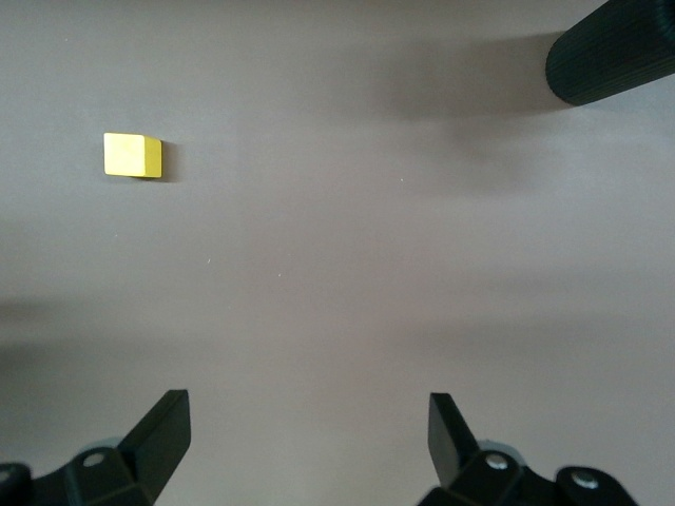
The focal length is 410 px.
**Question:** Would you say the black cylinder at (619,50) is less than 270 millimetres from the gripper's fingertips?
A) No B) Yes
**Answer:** A

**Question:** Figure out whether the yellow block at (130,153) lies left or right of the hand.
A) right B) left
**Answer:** B

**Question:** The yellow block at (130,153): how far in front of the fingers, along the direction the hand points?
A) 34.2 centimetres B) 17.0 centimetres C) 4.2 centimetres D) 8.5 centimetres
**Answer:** A

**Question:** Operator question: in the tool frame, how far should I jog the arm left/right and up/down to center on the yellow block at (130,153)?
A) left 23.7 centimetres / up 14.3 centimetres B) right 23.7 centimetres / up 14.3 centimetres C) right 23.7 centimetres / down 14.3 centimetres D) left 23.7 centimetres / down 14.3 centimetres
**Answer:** A

